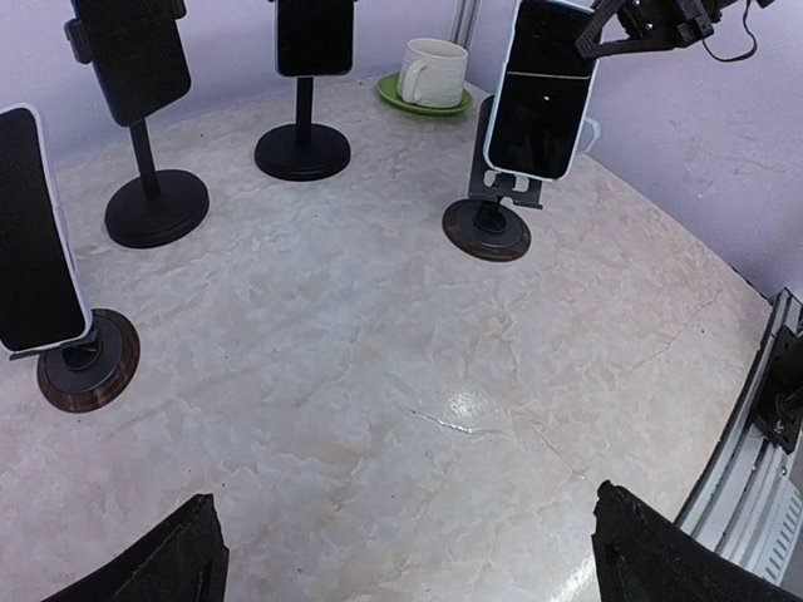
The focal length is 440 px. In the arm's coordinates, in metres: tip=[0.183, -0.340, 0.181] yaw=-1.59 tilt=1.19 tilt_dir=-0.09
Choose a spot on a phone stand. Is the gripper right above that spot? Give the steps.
Phone stand: pixel (483, 228)
Going straight down, the gripper lands at: (359, 584)
Gap right in the image ≈ 0.108 m
Gap up in the image ≈ 0.315 m
Image right, in the arm's axes = (cos(yaw), sin(yaw)) = (cos(-1.59), sin(-1.59)) = (-0.019, -1.000)
Image up, in the arm's axes = (-sin(yaw), cos(yaw)) = (1.000, -0.019)
Move = gap right × image right + gap up × image up = 0.108 × (-0.019, -1.000) + 0.315 × (1.000, -0.019) = (0.313, -0.114) m
Target = tip + move = (0.183, -0.340) + (0.313, -0.114) = (0.496, -0.454) m
Length of the move = √(0.313² + (-0.114)²) = 0.333 m
Lined up (within 0.02 m)? 0.333 ≥ 0.02, so no
